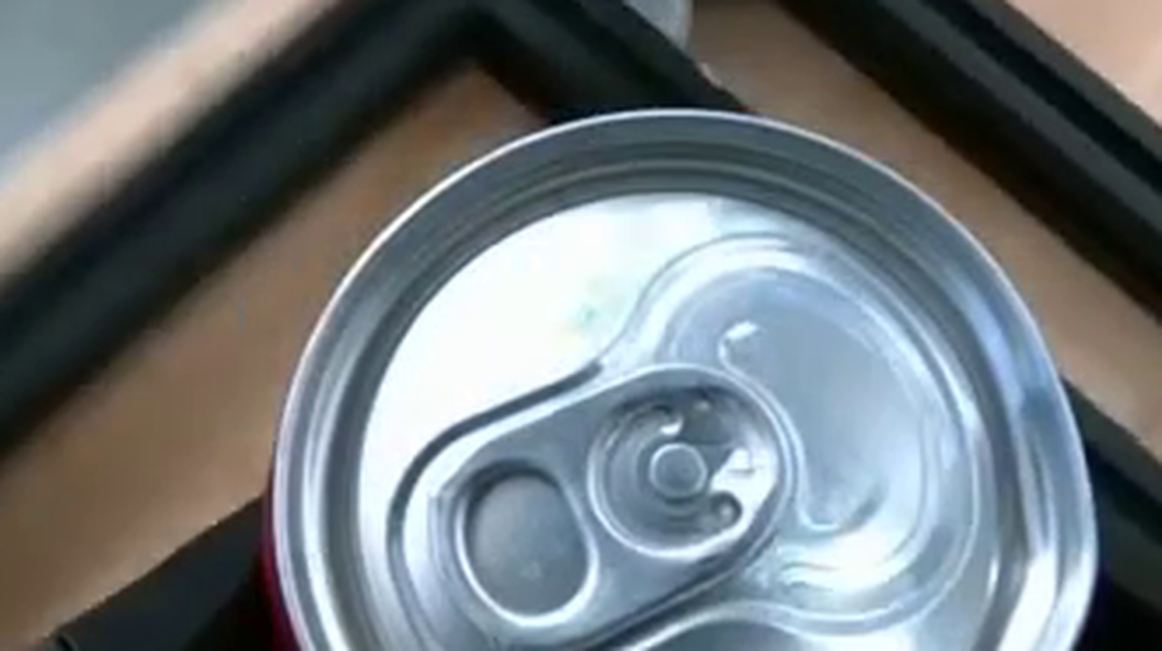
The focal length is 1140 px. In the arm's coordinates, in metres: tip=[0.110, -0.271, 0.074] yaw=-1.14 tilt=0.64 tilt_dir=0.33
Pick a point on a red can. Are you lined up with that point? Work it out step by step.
Red can: pixel (677, 502)
Spot straight below the gripper: (684, 534)
Offset right in the picture ≈ -0.005 m
Offset up in the picture ≈ -0.001 m
Picture right, in the arm's axes = (cos(yaw), sin(yaw)) = (cos(-1.14), sin(-1.14)) = (0.418, -0.909)
Picture up, in the arm's axes = (-sin(yaw), cos(yaw)) = (0.909, 0.418)
Move = offset right · picture right + offset up · picture up = -0.005 · (0.418, -0.909) + (-0.001) · (0.909, 0.418) = (-0.003, 0.004) m
Target = tip + move = (0.110, -0.271) + (-0.003, 0.004) = (0.107, -0.267) m
Distance to move = √((-0.003)² + 0.004²) = 0.005 m
Lined up (within 0.02 m)? 0.005 < 0.02, so yes
